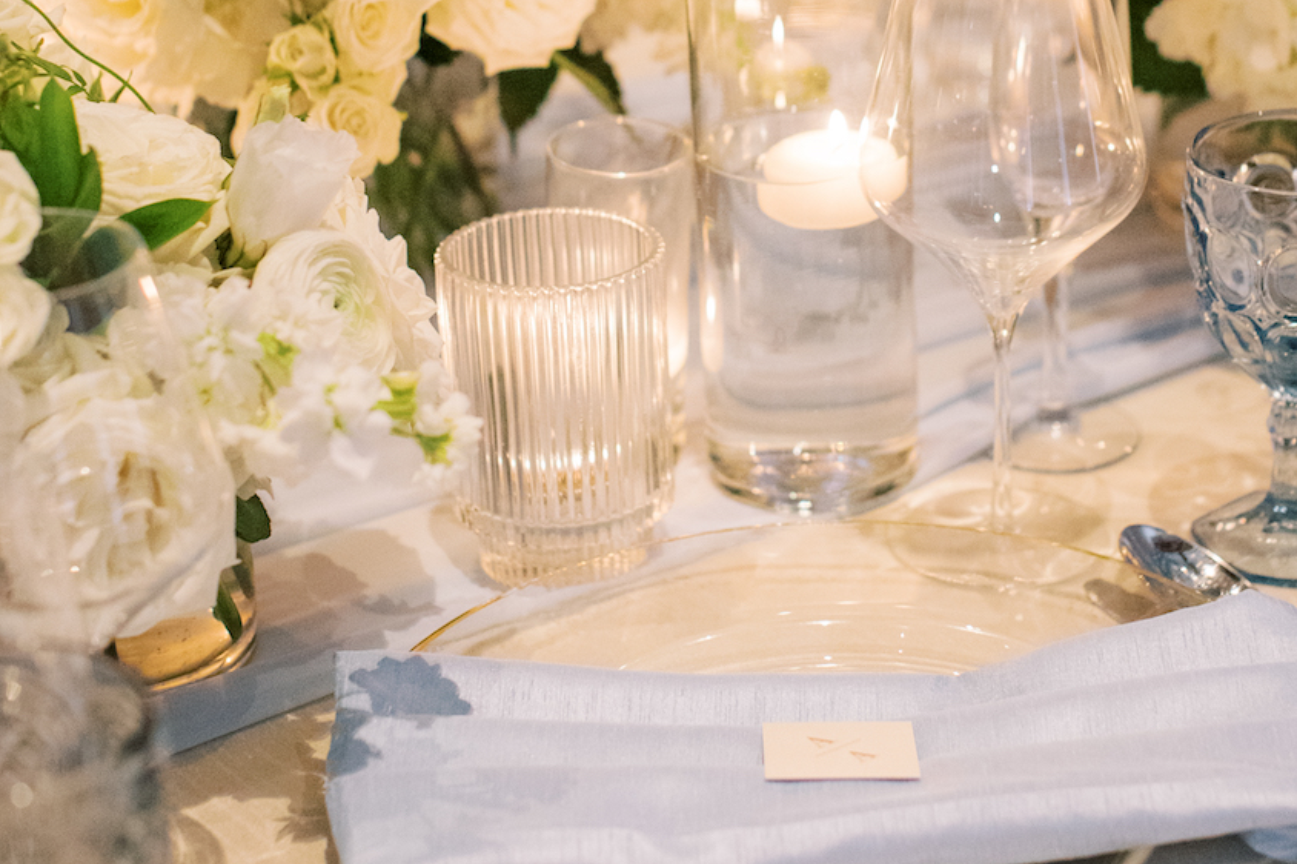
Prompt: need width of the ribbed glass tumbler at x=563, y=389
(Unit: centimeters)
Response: 7.6 cm

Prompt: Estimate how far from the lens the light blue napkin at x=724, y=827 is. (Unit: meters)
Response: 0.999 m

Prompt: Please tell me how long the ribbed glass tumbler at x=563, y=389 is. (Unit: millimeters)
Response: 139 mm

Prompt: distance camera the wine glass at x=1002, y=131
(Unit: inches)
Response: 45.2 in

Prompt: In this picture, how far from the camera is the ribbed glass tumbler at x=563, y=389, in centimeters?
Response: 116.9 cm

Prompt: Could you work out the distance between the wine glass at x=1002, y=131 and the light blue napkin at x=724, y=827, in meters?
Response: 0.285 m

